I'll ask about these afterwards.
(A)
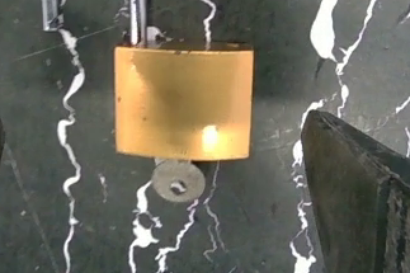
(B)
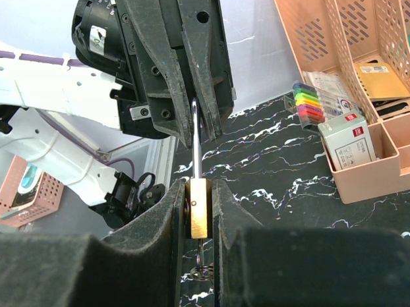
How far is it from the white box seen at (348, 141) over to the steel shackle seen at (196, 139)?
Looks like 30.3 cm.
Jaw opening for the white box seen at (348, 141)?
Approximately 5.6 cm.
